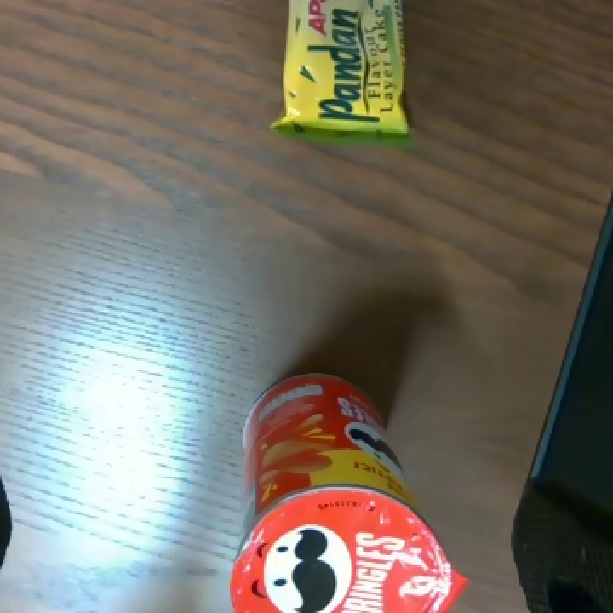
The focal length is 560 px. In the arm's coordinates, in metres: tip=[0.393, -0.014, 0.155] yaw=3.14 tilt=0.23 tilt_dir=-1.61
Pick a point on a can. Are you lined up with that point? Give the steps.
Can: at (343, 554)
Spot straight below the gripper: (253, 299)
Gap right in the image ≈ 0.029 m
Gap up in the image ≈ -0.062 m
Image right, in the arm's axes = (cos(yaw), sin(yaw)) = (cos(3.14), sin(3.14)) = (-1.000, 0.002)
Image up, in the arm's axes = (-sin(yaw), cos(yaw)) = (-0.002, -1.000)
Move = gap right × image right + gap up × image up = 0.029 × (-1.000, 0.002) + (-0.062) × (-0.002, -1.000) = (-0.029, 0.062) m
New position = tip + move = (0.393, -0.014) + (-0.029, 0.062) = (0.364, 0.048) m
Length of the move = √((-0.029)² + 0.062²) = 0.068 m
Lined up (within 0.02 m)? 0.068 ≥ 0.02, so no
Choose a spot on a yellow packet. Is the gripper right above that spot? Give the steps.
Yellow packet: at (346, 36)
Spot straight below the gripper: (253, 299)
Gap right in the image ≈ 0.035 m
Gap up in the image ≈ 0.108 m
Image right, in the arm's axes = (cos(yaw), sin(yaw)) = (cos(3.14), sin(3.14)) = (-1.000, 0.002)
Image up, in the arm's axes = (-sin(yaw), cos(yaw)) = (-0.002, -1.000)
Move = gap right × image right + gap up × image up = 0.035 × (-1.000, 0.002) + 0.108 × (-0.002, -1.000) = (-0.035, -0.108) m
New position = tip + move = (0.393, -0.014) + (-0.035, -0.108) = (0.358, -0.122) m
Length of the move = √((-0.035)² + (-0.108)²) = 0.114 m
Lined up (within 0.02 m)? 0.114 ≥ 0.02, so no
